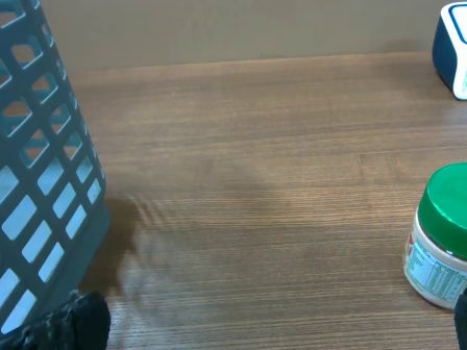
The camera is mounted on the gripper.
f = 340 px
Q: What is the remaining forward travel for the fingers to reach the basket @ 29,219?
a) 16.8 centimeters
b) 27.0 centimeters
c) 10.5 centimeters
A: c
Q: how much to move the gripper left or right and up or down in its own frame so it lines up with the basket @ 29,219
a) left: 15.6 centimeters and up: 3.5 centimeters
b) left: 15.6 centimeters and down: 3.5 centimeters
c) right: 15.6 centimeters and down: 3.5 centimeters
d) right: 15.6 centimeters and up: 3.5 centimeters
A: b
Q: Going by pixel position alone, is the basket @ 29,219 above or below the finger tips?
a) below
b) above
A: b
